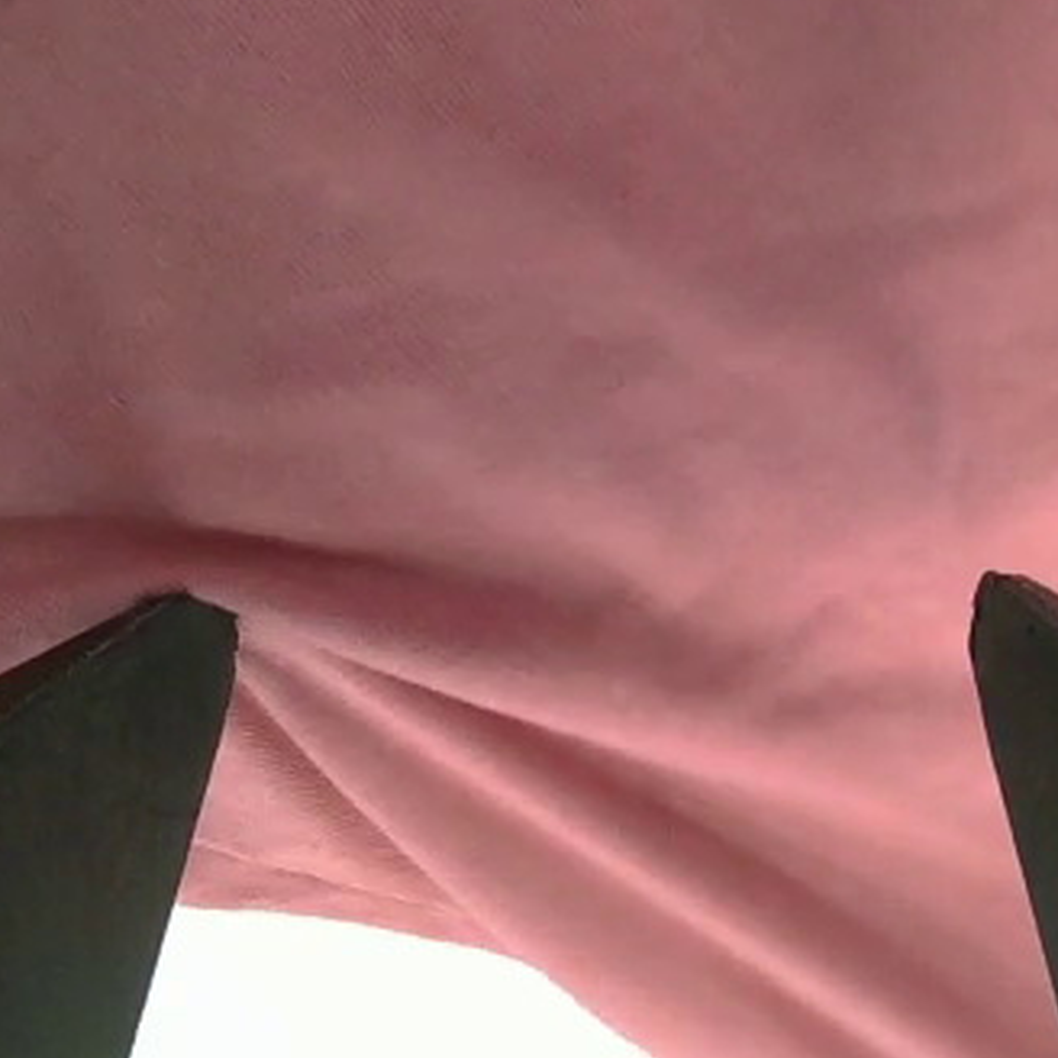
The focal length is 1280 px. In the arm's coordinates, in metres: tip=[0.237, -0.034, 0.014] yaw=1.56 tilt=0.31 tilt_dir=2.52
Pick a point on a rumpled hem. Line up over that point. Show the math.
Rumpled hem: at (537, 762)
Going straight down, the gripper lands at: (574, 560)
Offset right in the picture: about -0.006 m
Offset up in the picture: about -0.034 m
Picture right, in the arm's axes = (cos(yaw), sin(yaw)) = (cos(1.56), sin(1.56)) = (0.011, 1.000)
Picture up, in the arm's axes = (-sin(yaw), cos(yaw)) = (-1.000, 0.011)
Move = offset right * picture right + offset up * picture up = -0.006 * (0.011, 1.000) + (-0.034) * (-1.000, 0.011) = (0.034, -0.006) m
Goal = tip + move = (0.237, -0.034) + (0.034, -0.006) = (0.271, -0.040) m
Distance to move = sqrt(0.034^2 + (-0.006)^2) = 0.035 m
Lined up to begin with (within 0.02 m)? 0.035 >= 0.02, so no
